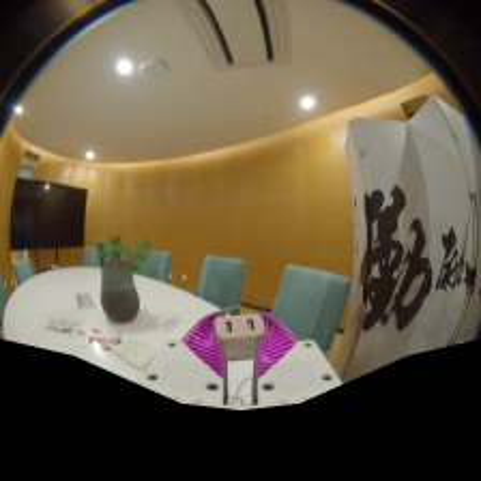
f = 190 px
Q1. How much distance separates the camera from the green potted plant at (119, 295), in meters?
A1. Close to 0.642m.

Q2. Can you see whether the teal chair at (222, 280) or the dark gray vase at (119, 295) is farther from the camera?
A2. The teal chair lies farther out.

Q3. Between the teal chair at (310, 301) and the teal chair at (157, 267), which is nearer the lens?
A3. That would be the teal chair at (310, 301).

